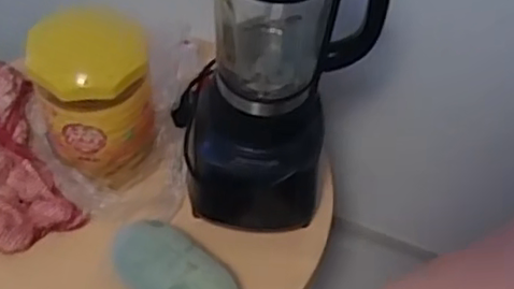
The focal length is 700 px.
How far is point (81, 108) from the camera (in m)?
0.847
